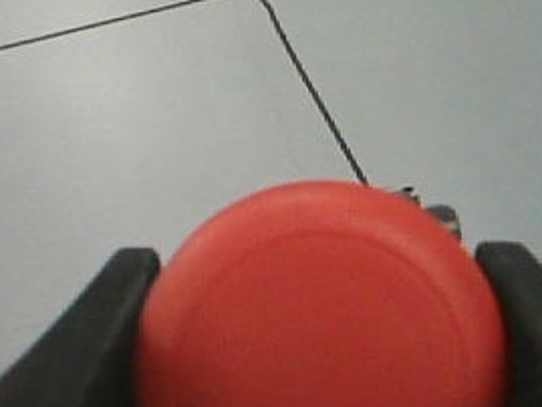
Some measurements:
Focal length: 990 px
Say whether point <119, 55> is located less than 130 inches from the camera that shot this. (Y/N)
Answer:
Y
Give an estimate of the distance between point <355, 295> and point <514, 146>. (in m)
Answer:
1.385 meters
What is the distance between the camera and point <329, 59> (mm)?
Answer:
1559 millimeters
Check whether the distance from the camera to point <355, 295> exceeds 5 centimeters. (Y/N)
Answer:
Y
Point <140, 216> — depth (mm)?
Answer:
1390 millimeters
